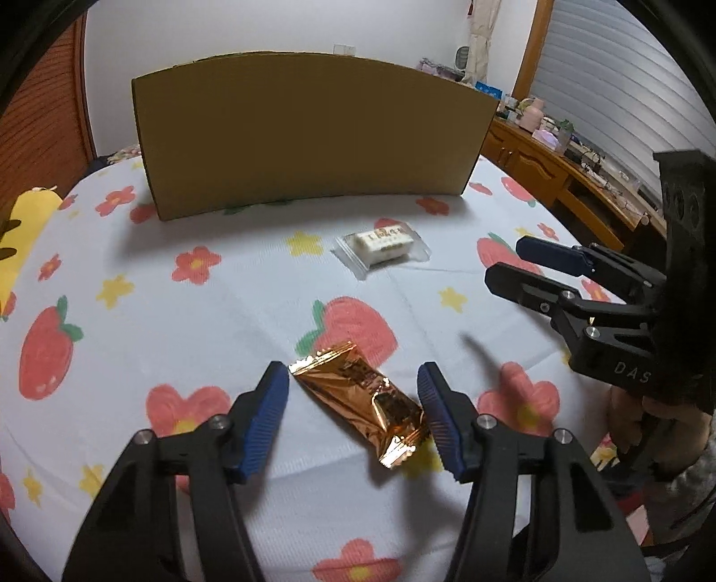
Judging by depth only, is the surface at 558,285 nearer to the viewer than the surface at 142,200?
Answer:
Yes.
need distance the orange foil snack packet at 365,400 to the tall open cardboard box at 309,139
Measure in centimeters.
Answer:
17.6
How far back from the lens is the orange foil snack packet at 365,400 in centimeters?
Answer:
11.1
